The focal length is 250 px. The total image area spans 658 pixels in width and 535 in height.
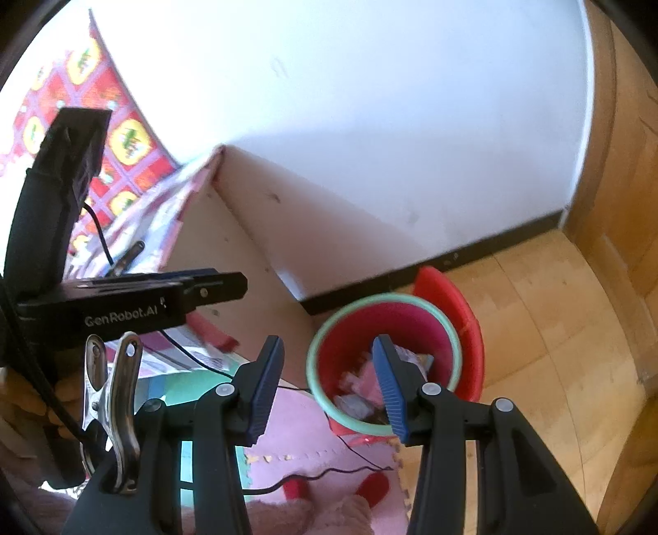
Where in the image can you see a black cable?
(296,476)

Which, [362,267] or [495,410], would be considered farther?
[362,267]

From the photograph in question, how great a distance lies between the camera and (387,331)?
506 mm

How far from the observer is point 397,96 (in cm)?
45.2

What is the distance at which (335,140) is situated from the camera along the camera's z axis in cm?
53.0

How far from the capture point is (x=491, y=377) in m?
0.69

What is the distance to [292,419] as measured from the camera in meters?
0.82

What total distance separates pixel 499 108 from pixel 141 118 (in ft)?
2.97

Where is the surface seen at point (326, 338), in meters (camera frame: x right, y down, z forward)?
(-0.006, 0.110, 0.445)

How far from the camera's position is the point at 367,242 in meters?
0.81

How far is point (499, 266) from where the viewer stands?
3.011 ft

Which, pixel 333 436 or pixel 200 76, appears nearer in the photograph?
pixel 200 76

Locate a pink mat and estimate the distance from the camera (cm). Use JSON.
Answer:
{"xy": [313, 445], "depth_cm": 74.5}

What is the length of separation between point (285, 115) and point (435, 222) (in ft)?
1.88

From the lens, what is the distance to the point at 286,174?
1.903 ft

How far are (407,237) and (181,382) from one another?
1.24 m

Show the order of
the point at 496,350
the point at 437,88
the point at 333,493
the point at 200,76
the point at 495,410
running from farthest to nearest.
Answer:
the point at 496,350 > the point at 333,493 > the point at 437,88 > the point at 200,76 > the point at 495,410

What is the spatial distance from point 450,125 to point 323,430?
40.05 inches

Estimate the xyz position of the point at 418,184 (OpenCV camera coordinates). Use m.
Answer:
(0.250, -0.262, 0.656)
